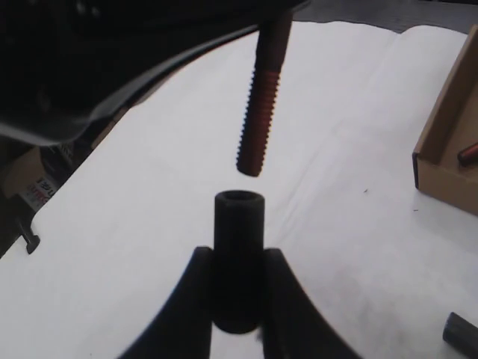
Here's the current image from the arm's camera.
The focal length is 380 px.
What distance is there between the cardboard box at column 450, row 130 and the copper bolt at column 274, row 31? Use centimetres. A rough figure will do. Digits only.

29

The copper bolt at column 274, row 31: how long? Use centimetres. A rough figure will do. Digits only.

5

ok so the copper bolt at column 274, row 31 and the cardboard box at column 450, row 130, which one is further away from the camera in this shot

cardboard box

